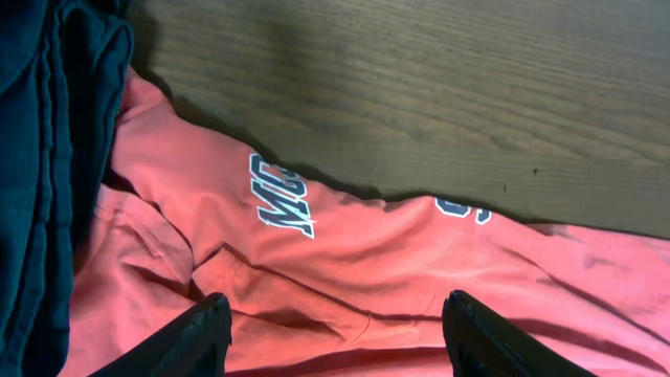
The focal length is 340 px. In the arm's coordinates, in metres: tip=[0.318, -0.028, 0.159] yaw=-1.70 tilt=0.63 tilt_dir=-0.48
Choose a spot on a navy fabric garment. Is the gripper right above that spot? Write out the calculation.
Navy fabric garment: at (42, 157)
Spot straight below the gripper: (283, 262)
Error right in the image ≈ -0.121 m
Error up in the image ≈ 0.056 m
Image right, in the arm's axes = (cos(yaw), sin(yaw)) = (cos(-1.70), sin(-1.70)) = (-0.129, -0.992)
Image up, in the arm's axes = (-sin(yaw), cos(yaw)) = (0.992, -0.129)
Move = error right · image right + error up · image up = -0.121 · (-0.129, -0.992) + 0.056 · (0.992, -0.129) = (0.071, 0.113) m
Target = tip + move = (0.318, -0.028) + (0.071, 0.113) = (0.389, 0.085) m
Length of the move = √(0.071² + 0.113²) = 0.133 m
Lined up (within 0.02 m)? 0.133 ≥ 0.02, so no
